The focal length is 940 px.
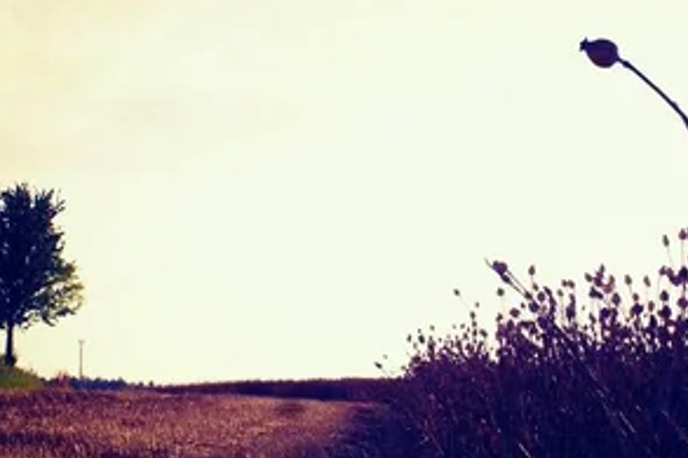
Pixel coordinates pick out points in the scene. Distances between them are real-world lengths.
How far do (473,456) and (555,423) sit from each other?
0.91 m

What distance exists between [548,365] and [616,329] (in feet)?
1.23

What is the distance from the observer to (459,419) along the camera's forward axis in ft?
18.5

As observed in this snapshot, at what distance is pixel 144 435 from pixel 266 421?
6.93 ft

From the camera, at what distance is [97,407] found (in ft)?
38.5

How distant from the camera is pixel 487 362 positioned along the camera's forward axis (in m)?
6.33

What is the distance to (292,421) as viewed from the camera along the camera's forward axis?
11.0 metres

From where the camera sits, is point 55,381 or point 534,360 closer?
point 534,360

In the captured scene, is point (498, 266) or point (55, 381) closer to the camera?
point (498, 266)

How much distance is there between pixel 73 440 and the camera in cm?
836

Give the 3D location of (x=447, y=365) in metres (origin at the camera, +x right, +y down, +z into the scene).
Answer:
(0.87, 1.14, 7.86)

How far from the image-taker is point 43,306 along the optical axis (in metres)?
40.2

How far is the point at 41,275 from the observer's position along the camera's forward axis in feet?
131

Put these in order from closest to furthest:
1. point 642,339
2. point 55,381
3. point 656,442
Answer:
1. point 656,442
2. point 642,339
3. point 55,381

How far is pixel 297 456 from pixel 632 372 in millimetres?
4330

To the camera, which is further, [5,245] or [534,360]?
[5,245]

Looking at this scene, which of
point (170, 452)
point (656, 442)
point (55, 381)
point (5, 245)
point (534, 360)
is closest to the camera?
point (656, 442)

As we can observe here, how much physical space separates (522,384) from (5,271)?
122 ft

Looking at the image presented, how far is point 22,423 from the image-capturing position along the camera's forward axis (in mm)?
9474

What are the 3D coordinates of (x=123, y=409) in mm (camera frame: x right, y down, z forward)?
(-2590, 2145, 11628)

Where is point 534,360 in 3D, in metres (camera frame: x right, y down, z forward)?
(1.08, 0.75, 5.28)

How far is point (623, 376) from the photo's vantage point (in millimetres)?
3722

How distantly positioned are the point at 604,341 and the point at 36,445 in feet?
17.5
